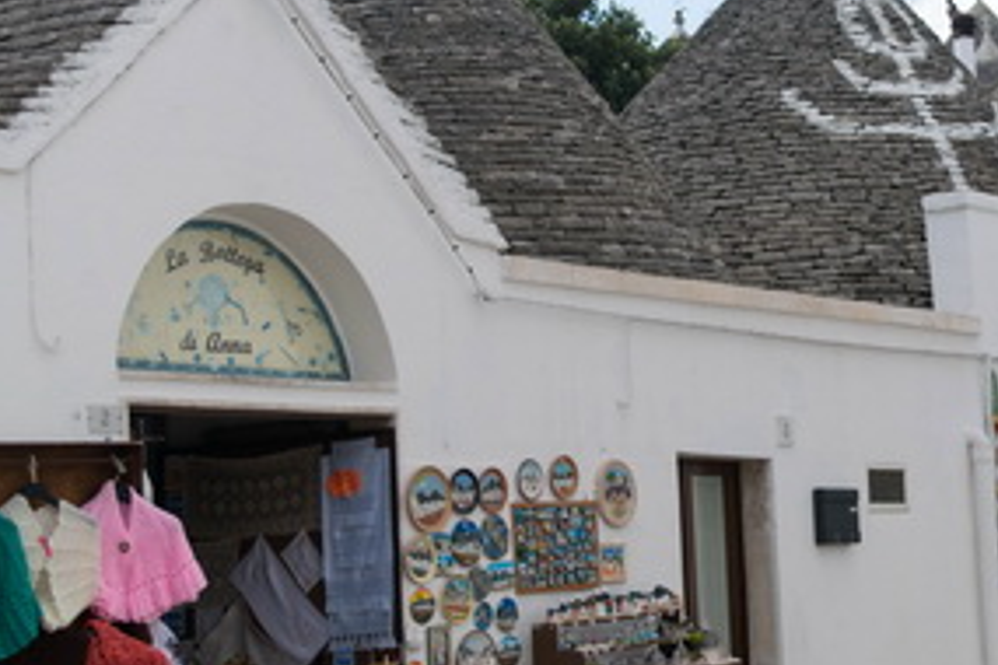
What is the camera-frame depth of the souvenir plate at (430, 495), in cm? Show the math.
Opposite edges: (427, 465), (427, 533)
Actual size parallel to the image plane ≈ 30.8 cm
Size in pixels = 533 − 465 = 68 px
Focal length ≈ 2240 px
Distance from the camera = focal length × actual size / size in pixels = 2240 × 30.8 / 68 = 1014.6 cm
